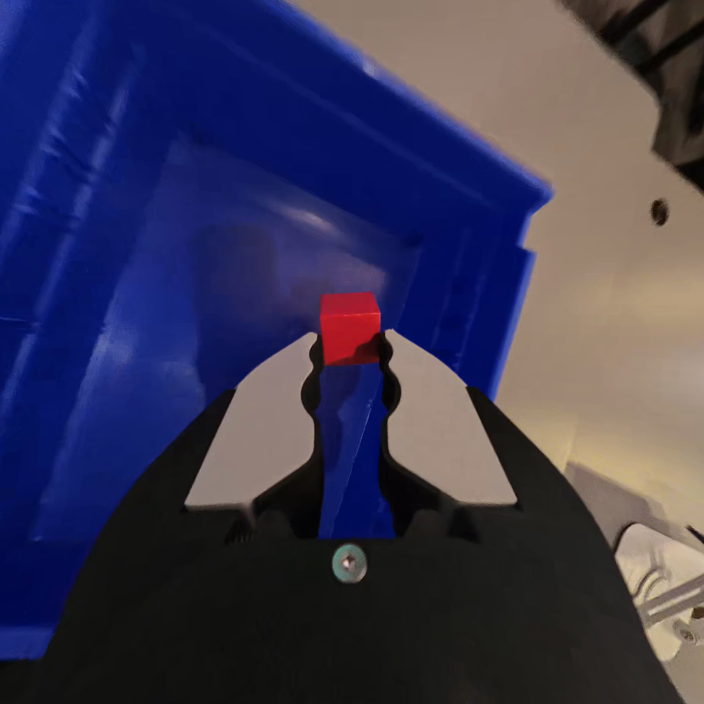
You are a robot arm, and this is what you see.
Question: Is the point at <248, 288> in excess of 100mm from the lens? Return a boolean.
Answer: True

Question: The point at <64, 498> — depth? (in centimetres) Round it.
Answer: 18cm.

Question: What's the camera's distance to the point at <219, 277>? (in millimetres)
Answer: 199mm.

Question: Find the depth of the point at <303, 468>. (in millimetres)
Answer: 71mm.

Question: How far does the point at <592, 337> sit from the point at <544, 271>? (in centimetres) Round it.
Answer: 10cm.

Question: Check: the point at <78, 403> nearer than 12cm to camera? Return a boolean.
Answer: False

